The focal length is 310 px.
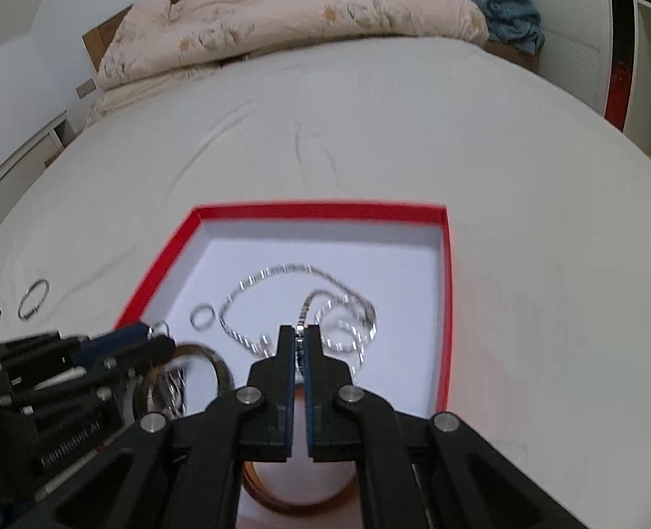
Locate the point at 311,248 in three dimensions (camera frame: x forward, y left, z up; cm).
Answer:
(23.7, 1.1, 1.2)

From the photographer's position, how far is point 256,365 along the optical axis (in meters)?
0.10

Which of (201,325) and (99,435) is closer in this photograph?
(99,435)

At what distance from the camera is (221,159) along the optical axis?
387 mm

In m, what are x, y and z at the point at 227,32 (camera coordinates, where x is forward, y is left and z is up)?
(0.840, 0.336, 0.835)

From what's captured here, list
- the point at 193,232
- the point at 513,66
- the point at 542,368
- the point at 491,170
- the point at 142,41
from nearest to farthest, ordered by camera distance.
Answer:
the point at 542,368
the point at 193,232
the point at 491,170
the point at 513,66
the point at 142,41

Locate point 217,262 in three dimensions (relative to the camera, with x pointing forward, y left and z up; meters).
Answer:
(0.249, 0.090, 0.001)

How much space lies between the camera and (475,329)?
175 mm

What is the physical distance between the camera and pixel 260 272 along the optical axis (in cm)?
23.2

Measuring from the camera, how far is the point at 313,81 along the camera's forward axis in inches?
22.35

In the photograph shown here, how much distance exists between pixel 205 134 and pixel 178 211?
23.0 cm

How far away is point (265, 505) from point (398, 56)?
0.87 metres

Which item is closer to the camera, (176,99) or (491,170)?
(491,170)

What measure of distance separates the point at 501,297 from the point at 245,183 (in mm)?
280

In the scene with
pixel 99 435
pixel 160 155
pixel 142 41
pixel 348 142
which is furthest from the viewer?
pixel 142 41

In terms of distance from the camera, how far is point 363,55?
69.8 centimetres

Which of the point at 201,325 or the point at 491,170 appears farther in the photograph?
the point at 491,170

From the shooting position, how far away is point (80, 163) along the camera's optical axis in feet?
2.02

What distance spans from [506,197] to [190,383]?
0.30m

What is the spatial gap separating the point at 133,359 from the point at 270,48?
45.85 inches

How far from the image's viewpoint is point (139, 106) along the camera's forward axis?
0.91 metres

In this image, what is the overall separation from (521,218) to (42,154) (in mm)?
2217

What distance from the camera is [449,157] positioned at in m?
0.30
